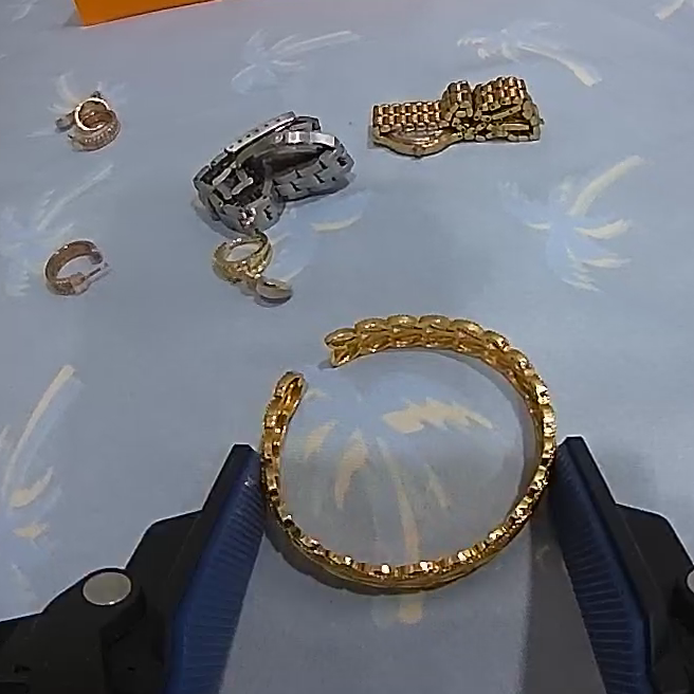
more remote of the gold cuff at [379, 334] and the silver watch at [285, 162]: The silver watch
